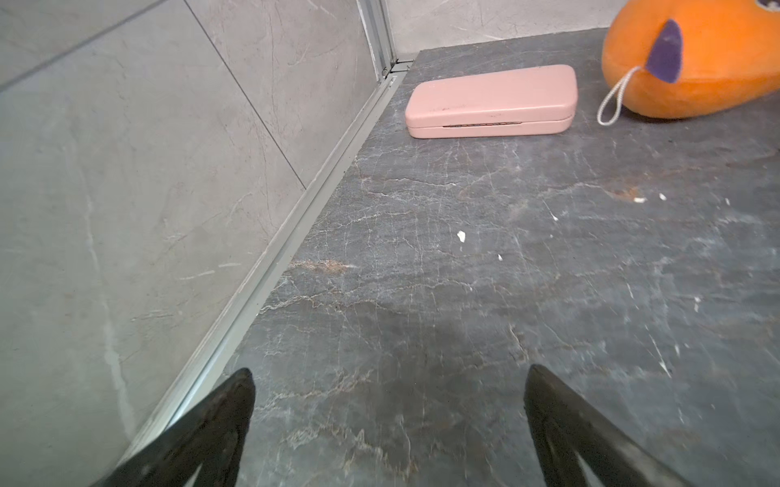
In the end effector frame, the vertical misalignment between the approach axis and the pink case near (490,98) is 7.8 cm up.
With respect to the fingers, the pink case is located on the right.
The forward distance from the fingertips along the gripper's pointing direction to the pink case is 22.8 cm.
